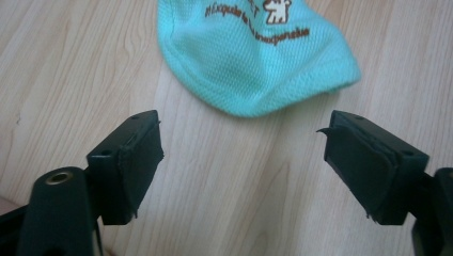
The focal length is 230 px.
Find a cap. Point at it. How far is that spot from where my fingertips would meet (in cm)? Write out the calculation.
Where the fingertips would meet: at (246, 143), depth ~ 11.4 cm
Cap: at (256, 52), depth ~ 16.4 cm
Ahead = object depth - fingertip depth = 16.4 - 11.4 = 5.0 cm
Right of the fingertips ~ 1.2 cm
Down from the fingertips ~ -6.1 cm
Distance = sqrt(ahead**2 + right**2 + down**2) = sqrt(5.0**2 + 1.2**2 + (-6.1)**2) = 8.0 cm
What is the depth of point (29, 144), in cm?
19.8
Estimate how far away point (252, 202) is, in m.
0.156
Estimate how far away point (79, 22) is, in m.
0.218
